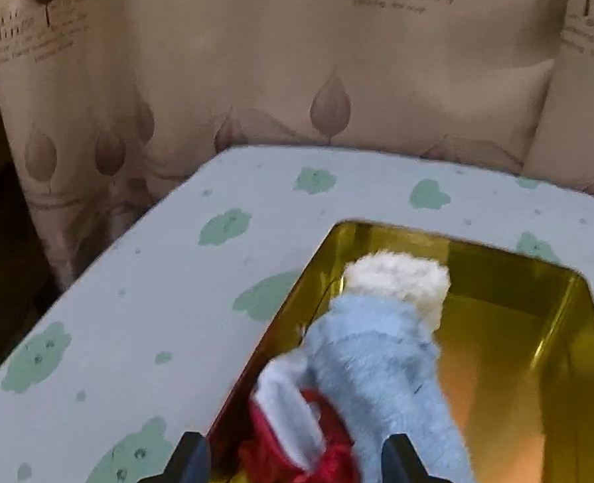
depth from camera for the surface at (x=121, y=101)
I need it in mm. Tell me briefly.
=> It's roughly 578 millimeters from the lens.
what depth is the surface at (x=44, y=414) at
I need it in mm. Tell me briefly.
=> Roughly 196 millimeters from the viewpoint.
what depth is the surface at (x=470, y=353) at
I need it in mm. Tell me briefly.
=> Somewhere near 229 millimeters.
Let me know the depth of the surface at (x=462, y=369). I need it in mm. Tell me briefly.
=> Roughly 219 millimeters from the viewpoint.
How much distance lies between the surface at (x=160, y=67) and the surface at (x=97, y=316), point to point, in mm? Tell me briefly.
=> Somewhere around 354 millimeters.
